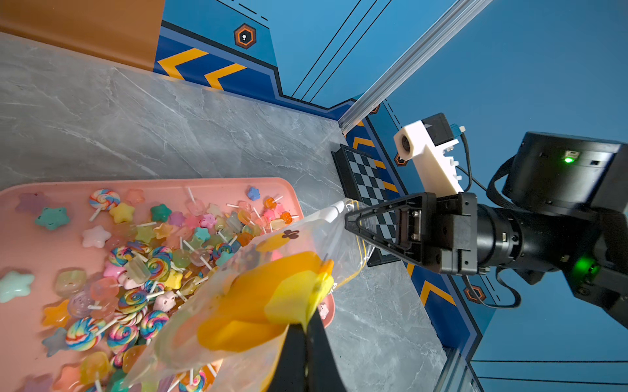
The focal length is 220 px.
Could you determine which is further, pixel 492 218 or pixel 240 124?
pixel 240 124

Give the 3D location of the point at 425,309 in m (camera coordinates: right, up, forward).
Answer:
(0.320, -0.298, 0.597)

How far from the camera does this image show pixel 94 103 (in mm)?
309

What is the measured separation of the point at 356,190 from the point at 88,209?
0.498 m

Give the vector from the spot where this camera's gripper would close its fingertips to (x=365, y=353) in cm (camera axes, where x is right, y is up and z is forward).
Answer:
(10.9, -23.1, 31.4)

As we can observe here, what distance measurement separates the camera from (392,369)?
0.431 m

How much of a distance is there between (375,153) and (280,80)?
390 mm

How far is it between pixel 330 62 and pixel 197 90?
1.076 ft

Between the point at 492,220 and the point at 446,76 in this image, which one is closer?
the point at 492,220

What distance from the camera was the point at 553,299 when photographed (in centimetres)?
47.6

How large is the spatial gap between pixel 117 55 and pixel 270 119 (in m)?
0.291

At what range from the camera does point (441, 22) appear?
561mm

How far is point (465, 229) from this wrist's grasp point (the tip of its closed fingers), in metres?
0.162

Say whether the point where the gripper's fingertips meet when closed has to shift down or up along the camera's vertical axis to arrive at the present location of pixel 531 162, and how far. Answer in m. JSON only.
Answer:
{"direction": "up", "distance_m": 0.076}

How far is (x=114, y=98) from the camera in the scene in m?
0.329

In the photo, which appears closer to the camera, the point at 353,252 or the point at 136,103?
the point at 353,252

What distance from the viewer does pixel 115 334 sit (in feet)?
0.699

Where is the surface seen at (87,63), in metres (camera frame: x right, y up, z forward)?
(-0.327, 0.180, 0.327)

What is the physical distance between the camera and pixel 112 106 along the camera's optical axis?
1.059ft

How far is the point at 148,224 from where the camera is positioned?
0.896 feet

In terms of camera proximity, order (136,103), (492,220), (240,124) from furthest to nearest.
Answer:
1. (240,124)
2. (136,103)
3. (492,220)

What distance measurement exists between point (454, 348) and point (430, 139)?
2.157 feet

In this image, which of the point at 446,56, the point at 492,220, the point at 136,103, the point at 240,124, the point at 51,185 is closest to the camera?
the point at 492,220

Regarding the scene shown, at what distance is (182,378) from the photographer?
0.224 metres

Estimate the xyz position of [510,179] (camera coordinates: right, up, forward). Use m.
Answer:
(0.200, 0.012, 0.217)

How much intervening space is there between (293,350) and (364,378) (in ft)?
1.386

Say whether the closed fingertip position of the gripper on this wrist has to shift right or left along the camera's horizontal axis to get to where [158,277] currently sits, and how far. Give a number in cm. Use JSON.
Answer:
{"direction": "left", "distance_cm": 16.5}
